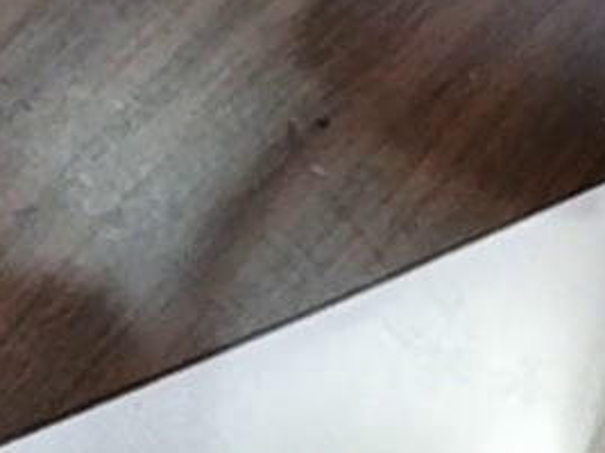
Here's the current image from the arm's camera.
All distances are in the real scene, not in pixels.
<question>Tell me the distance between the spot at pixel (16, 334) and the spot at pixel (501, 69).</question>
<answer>0.082 m.</answer>
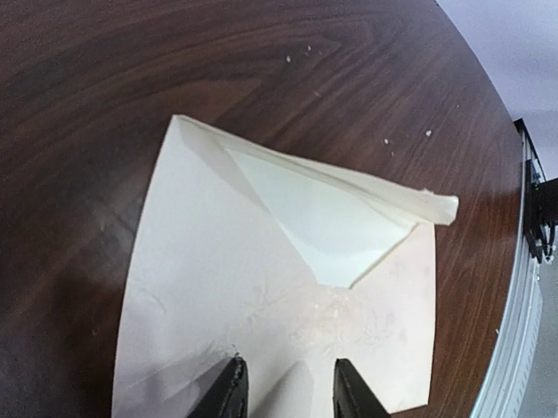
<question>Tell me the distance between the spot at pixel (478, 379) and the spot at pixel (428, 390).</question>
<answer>0.078 m.</answer>
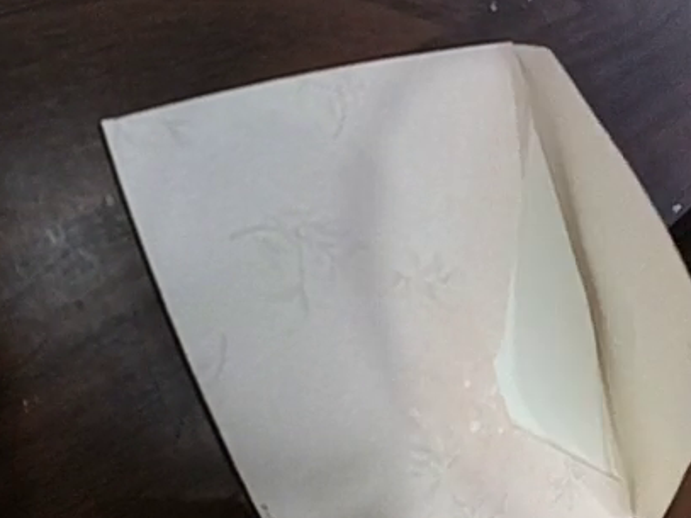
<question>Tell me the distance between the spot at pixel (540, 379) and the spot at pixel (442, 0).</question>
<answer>0.102 m.</answer>
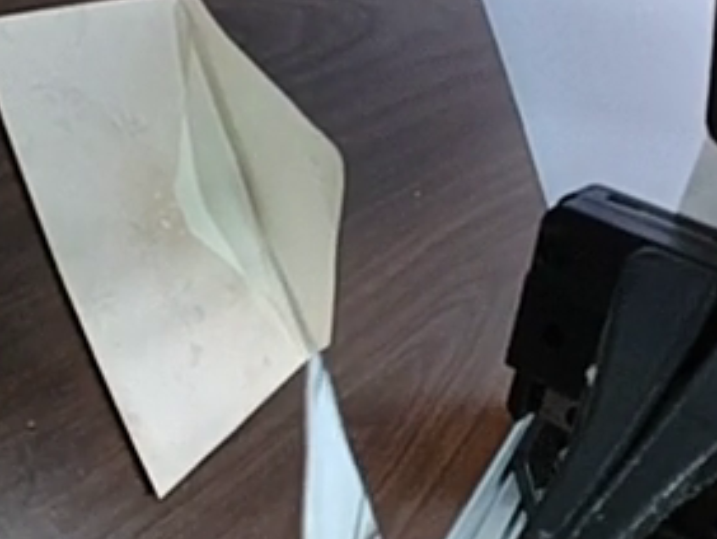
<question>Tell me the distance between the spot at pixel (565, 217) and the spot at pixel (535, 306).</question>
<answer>0.026 m.</answer>
